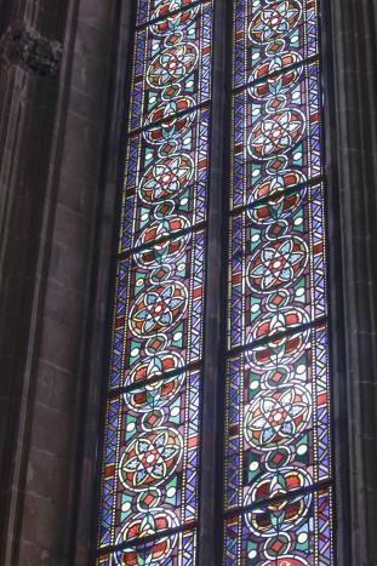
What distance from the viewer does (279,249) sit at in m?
12.5

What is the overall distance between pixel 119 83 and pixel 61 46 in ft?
1.82

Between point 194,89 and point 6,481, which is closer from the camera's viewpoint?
point 6,481

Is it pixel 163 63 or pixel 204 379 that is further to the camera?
pixel 163 63

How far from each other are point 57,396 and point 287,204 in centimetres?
213

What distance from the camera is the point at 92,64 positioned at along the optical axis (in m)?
14.6

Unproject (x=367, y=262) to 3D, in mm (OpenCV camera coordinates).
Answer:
(1121, -129, 11114)

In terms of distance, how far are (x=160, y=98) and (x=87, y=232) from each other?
1428 mm

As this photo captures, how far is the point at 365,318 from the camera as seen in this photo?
426 inches

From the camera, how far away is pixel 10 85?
14147 mm

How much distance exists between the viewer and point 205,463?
459 inches

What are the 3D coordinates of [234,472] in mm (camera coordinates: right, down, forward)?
(299, 1227, 11573)

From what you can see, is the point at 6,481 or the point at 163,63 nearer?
the point at 6,481

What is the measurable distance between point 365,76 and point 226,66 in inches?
78.9

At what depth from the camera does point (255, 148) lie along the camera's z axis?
521 inches

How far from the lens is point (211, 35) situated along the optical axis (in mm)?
14359

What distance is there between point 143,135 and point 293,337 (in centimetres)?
286

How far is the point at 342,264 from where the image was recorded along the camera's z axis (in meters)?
11.7

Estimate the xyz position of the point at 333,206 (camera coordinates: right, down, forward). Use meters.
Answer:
(1.01, -0.53, 12.36)

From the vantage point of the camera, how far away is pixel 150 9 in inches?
592

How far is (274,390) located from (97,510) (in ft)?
4.80
